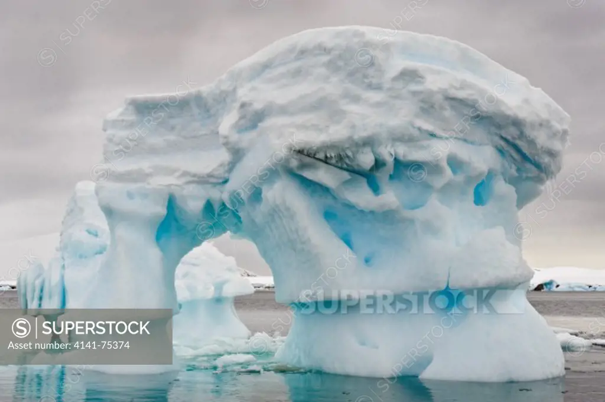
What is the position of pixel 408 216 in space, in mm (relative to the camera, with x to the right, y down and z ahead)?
(1808, 267, 12258)

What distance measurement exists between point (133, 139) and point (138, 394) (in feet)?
18.0

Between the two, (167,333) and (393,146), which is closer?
(393,146)

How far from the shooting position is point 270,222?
13.1 metres

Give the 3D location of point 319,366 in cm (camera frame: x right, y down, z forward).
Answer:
(32, 299, 1302)

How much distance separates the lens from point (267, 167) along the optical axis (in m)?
12.5

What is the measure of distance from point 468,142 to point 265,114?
3547mm

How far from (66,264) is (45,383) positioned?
599 cm

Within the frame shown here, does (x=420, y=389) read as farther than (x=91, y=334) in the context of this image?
No

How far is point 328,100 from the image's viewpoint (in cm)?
1211

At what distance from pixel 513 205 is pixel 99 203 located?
7859mm

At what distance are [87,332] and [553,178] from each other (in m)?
9.64

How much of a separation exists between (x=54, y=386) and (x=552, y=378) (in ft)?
27.2

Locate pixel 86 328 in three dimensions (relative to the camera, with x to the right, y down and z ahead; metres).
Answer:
(-4.34, 2.56, 14.47)

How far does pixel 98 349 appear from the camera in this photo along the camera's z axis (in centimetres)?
1429

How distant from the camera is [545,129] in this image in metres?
12.5

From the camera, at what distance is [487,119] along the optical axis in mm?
12266

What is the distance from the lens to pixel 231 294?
69.8ft

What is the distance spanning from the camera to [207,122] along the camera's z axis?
1412 cm

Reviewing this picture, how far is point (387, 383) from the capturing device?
11.5 m
